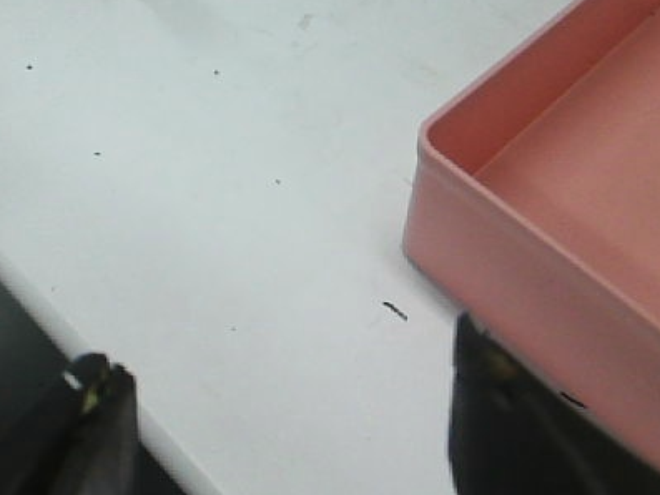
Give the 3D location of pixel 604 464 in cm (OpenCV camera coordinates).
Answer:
(2.6, 2.1, 8.3)

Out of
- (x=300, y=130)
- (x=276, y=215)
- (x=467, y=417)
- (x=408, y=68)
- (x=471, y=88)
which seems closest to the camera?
(x=467, y=417)

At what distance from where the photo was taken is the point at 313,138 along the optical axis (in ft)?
1.650

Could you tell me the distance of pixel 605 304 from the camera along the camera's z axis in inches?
14.17

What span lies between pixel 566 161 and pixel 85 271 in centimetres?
29.2

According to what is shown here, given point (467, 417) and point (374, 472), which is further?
point (374, 472)

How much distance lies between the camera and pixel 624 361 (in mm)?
380

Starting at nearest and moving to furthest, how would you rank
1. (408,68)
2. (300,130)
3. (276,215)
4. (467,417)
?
(467,417) → (276,215) → (300,130) → (408,68)

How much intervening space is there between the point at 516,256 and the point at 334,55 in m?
0.219

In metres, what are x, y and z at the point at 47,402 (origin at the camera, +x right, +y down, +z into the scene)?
(-0.033, 0.018, 0.095)

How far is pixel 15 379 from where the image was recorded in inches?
45.10

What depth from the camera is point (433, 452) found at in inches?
16.42

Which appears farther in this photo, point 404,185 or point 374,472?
point 404,185

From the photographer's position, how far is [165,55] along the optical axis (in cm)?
52.0

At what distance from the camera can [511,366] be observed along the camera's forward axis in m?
0.105

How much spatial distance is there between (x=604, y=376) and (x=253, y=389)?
168 mm

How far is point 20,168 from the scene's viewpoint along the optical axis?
46.4cm

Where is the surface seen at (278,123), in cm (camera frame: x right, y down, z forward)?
(-3.2, -7.7, 50.5)

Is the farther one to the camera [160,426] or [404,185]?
[404,185]

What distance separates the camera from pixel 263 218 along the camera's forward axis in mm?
471

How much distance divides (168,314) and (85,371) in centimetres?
33.4

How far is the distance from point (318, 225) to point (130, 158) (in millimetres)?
119

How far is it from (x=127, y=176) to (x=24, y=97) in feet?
0.290
